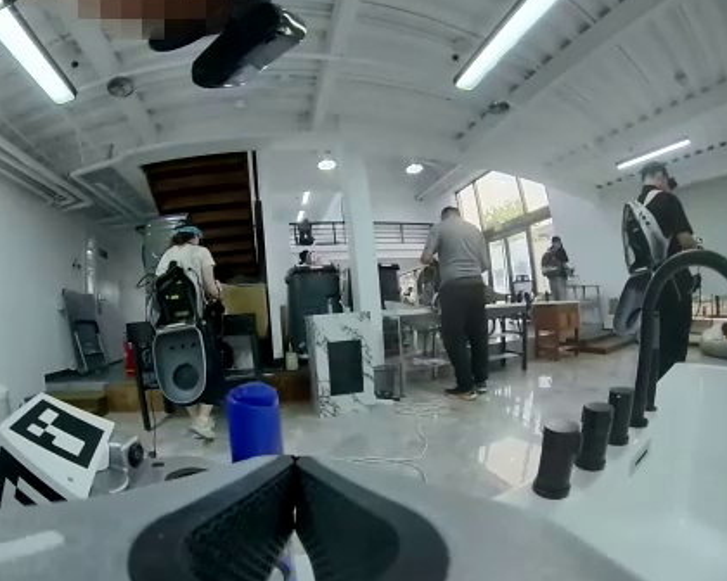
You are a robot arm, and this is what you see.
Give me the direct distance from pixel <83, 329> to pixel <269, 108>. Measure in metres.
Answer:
It comes to 3.4 m.
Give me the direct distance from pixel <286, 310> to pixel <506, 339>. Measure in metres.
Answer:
It comes to 3.0 m.
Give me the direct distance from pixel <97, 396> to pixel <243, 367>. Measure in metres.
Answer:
It comes to 1.4 m.
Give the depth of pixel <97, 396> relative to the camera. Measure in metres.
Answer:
About 1.4 m from the camera.
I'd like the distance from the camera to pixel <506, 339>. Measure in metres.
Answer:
Maybe 3.5 m.
